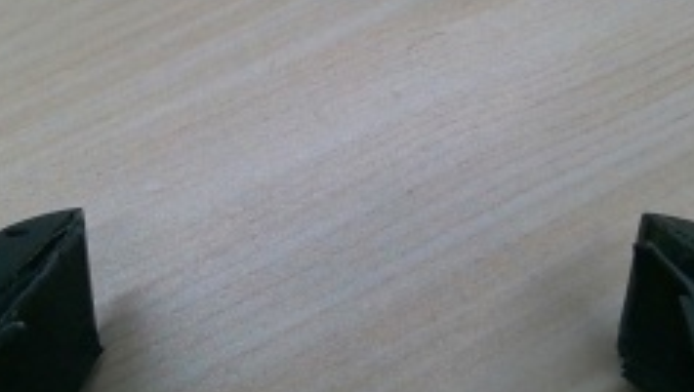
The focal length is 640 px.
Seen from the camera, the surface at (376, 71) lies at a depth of 129 mm.
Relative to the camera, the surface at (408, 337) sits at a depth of 103 mm.
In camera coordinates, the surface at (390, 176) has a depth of 117 mm.
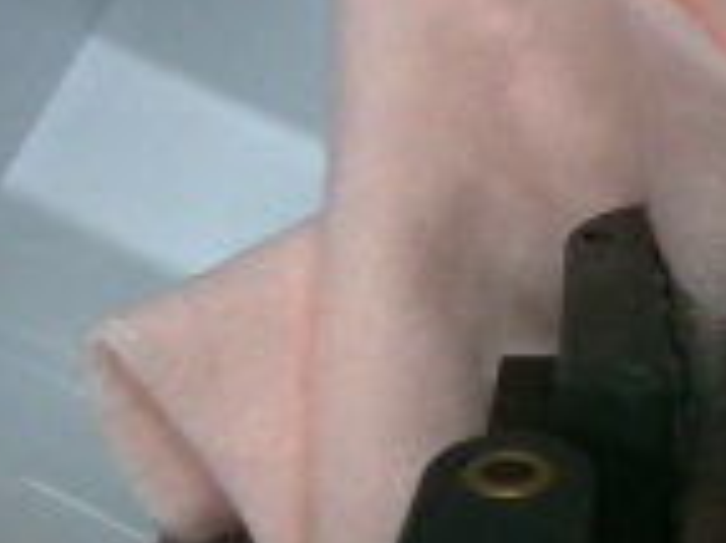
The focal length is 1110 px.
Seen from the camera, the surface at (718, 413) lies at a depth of 88 mm.
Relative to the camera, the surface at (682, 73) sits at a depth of 81 mm.
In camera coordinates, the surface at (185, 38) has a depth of 170 mm.
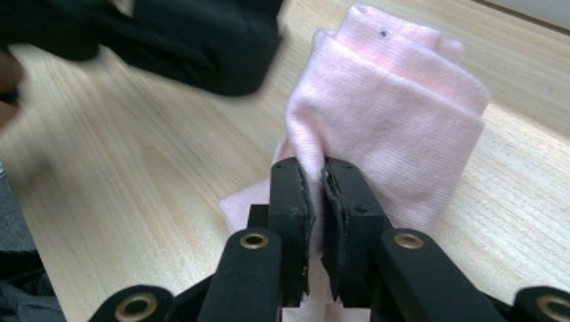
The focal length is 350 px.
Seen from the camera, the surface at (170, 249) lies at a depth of 141 mm.
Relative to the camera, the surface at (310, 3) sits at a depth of 188 mm.
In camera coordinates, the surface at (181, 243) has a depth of 141 mm.
